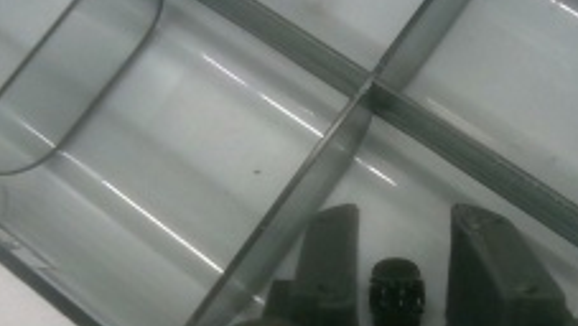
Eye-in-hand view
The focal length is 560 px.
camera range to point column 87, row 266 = 13.2 centimeters
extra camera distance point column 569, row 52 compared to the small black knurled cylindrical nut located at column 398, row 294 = 2.6 centimeters
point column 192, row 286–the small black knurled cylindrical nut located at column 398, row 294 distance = 5.1 centimeters
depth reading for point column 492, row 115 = 12.3 centimeters
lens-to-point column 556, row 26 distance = 12.6 centimeters
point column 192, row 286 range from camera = 12.6 centimeters
